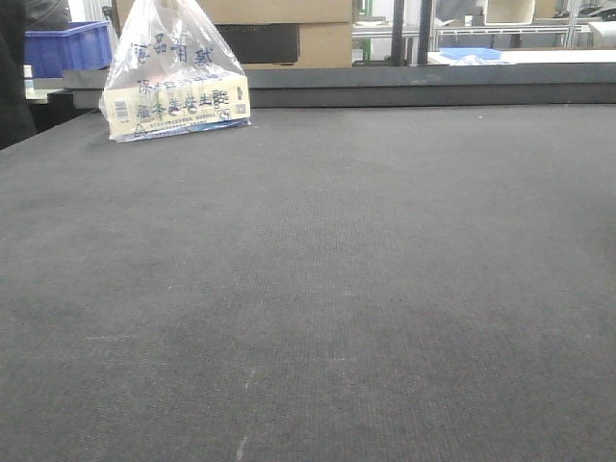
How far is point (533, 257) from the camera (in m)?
0.394
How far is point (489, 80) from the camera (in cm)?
95.7
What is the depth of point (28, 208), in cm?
51.7
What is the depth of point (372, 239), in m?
0.433
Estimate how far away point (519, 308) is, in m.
0.326
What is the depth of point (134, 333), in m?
0.306
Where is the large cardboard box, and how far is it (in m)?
(325, 27), 0.979 m
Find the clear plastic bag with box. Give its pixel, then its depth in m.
(182, 78), 0.790 m
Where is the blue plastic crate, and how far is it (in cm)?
(83, 44), 180.2 cm
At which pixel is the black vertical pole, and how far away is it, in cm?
(397, 21), 195.8 cm
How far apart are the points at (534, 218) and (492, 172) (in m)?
0.138
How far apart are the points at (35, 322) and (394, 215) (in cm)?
32.6
